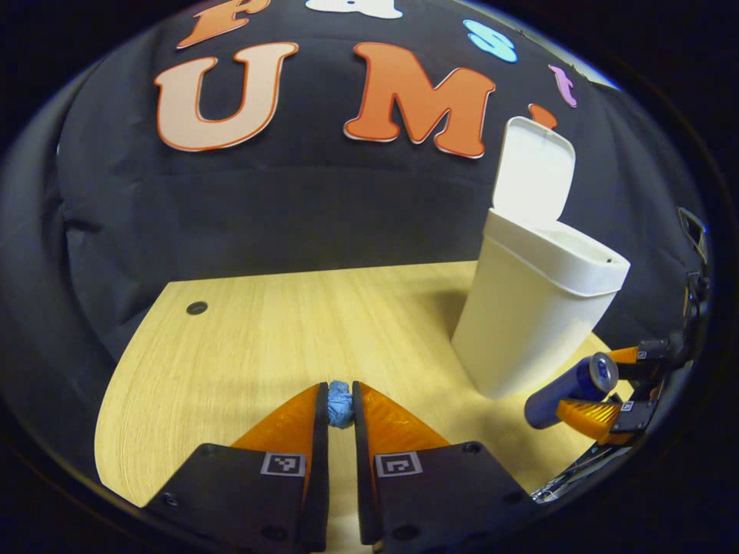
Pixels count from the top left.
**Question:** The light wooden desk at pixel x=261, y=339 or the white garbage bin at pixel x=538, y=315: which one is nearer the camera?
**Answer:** white garbage bin

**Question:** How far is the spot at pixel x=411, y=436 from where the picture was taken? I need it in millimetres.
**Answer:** 66

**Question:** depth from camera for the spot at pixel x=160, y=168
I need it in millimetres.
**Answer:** 322

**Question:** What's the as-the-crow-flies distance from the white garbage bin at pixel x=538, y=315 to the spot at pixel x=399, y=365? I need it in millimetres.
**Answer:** 262

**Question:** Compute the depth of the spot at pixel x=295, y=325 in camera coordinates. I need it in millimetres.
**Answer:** 481

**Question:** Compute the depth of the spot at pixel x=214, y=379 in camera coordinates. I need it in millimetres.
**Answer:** 314

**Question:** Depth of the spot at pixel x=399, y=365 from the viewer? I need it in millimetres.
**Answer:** 419

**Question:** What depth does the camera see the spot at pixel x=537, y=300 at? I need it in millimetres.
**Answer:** 258

